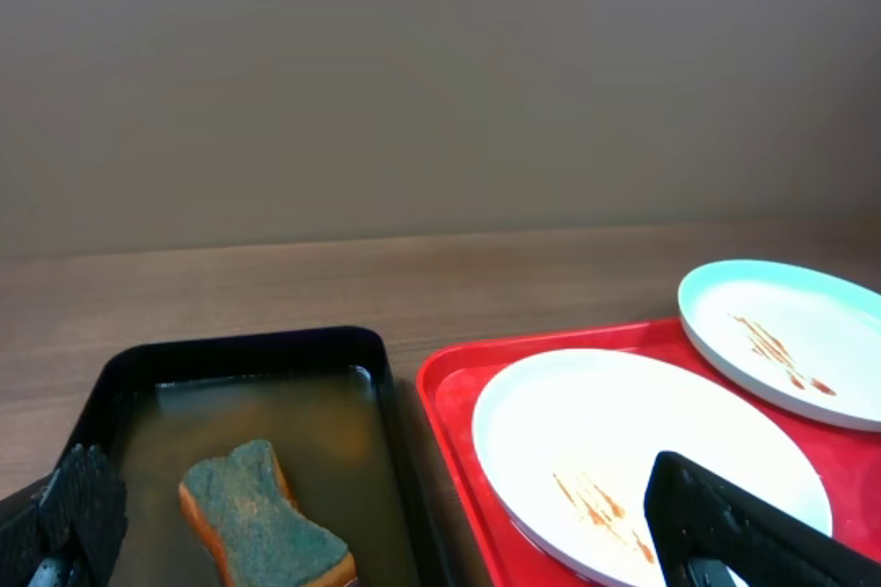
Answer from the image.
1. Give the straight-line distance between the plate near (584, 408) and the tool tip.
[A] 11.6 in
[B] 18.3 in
A
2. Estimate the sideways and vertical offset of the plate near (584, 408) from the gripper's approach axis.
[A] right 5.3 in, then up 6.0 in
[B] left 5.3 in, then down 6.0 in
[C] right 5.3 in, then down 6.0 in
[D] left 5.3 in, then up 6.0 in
C
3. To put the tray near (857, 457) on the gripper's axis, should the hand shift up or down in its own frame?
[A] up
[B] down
B
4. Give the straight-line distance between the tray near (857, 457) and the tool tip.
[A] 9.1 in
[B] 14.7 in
B
